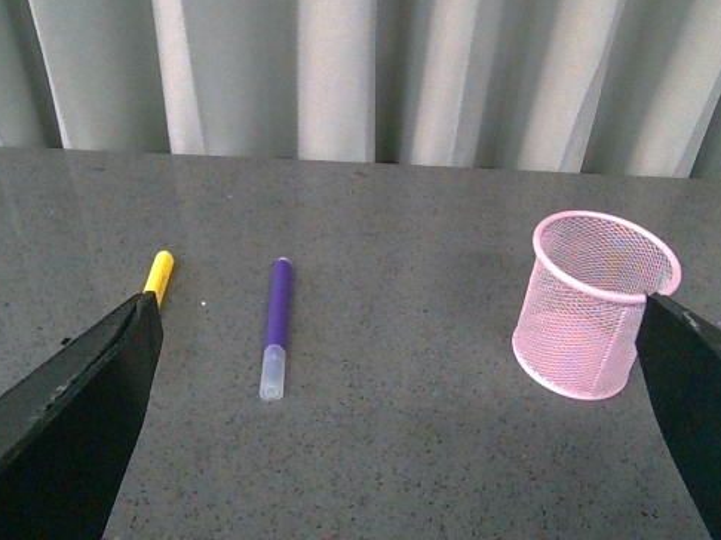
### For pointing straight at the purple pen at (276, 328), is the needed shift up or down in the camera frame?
To point straight at the purple pen at (276, 328), the robot's hand shifts in its camera picture down.

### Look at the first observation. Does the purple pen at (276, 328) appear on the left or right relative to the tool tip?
To line up with the purple pen at (276, 328), the gripper must shift left.

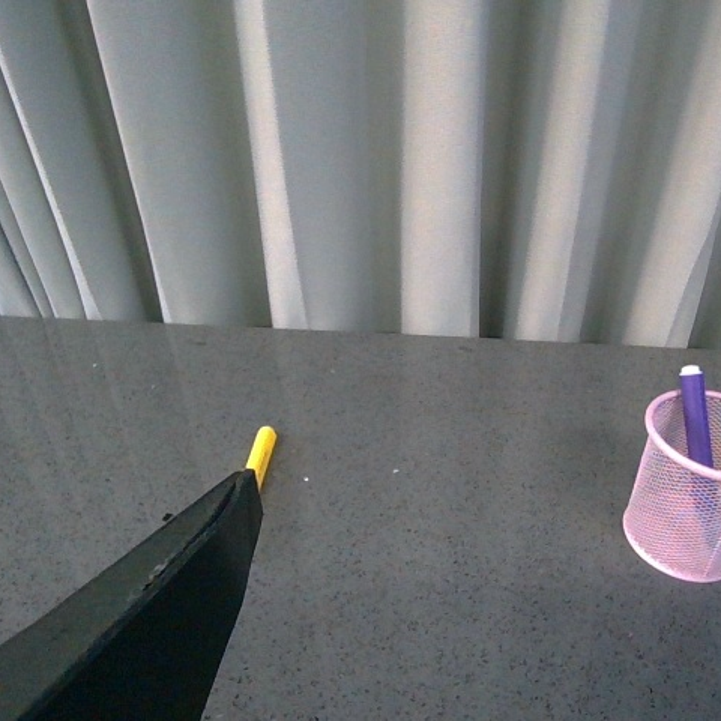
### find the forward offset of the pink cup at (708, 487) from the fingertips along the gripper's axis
Projected onto the approach axis, the distance from the fingertips to the pink cup at (708, 487) comes to 0.190 metres.

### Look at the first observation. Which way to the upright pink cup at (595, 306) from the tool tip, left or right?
To grasp the upright pink cup at (595, 306), the jaws have to slide right.

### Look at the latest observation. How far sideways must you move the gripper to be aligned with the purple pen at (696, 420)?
Seen from the wrist camera, the purple pen at (696, 420) is offset from the fingertips by 0.161 metres to the right.

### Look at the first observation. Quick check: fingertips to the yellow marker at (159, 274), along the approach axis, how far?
The axial distance from the jaws to the yellow marker at (159, 274) is 0.298 metres.

